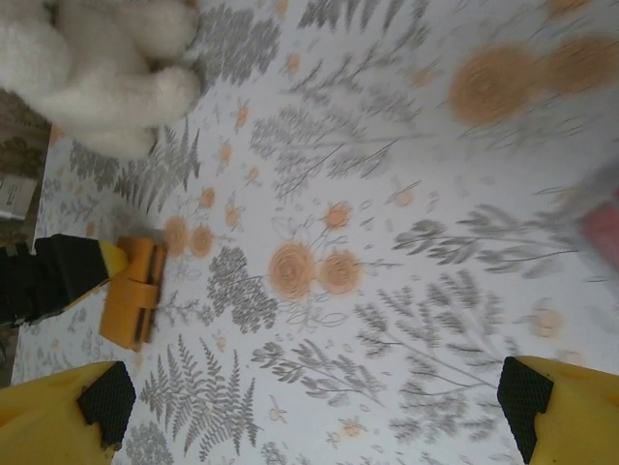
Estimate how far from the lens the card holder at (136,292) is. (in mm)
350 millimetres.

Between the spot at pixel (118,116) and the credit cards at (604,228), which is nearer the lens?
The credit cards at (604,228).

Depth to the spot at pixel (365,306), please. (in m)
0.241 metres.

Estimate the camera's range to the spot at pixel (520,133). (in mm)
199 millimetres.

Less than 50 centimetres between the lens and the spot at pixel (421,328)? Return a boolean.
True

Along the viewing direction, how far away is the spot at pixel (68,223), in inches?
19.9 inches.

